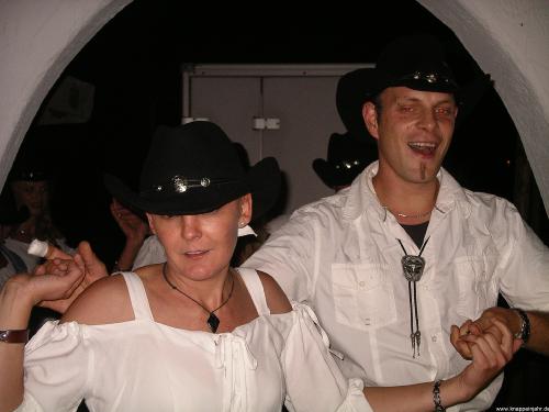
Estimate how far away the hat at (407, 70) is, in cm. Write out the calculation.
Opposite edges: (336, 108), (490, 77)
True size ≈ 30.2 cm
Size in pixels = √((490 − 336)² + (108 − 77)²) = 157 px
Focal length ≈ 1140 px
Distance from the camera = focal length × true size ÷ size in pixels = 1140 × 30.2 ÷ 157 = 219.3 cm
